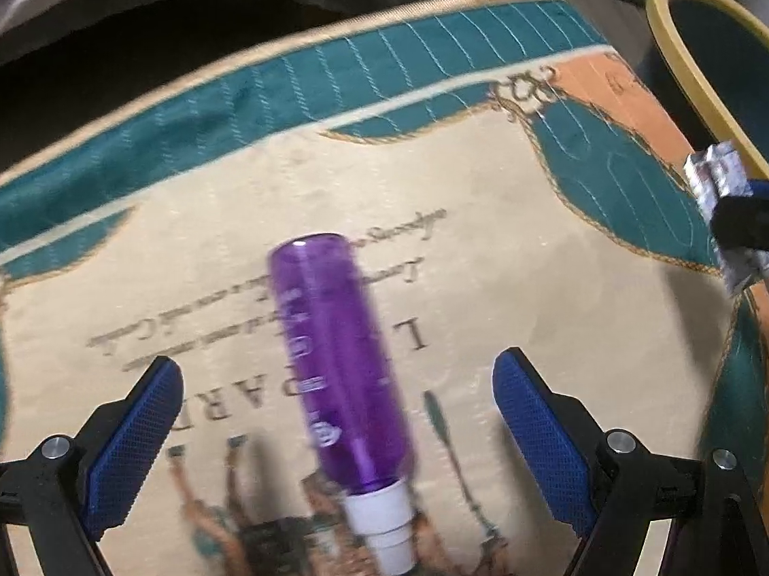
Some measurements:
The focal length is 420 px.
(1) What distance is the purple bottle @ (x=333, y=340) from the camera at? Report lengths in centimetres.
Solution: 13.7 centimetres
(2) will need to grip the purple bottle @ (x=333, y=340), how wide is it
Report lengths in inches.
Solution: 1.3 inches
